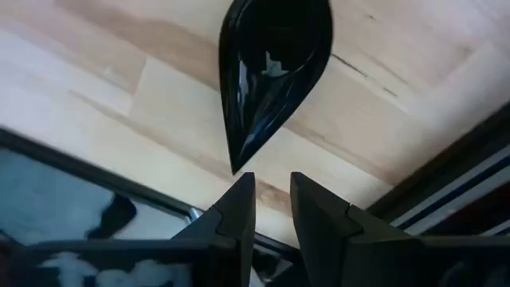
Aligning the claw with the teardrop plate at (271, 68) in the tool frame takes 0.3 centimeters to the left and 4.6 centimeters up.
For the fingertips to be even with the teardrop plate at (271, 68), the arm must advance 1.9 centimeters.
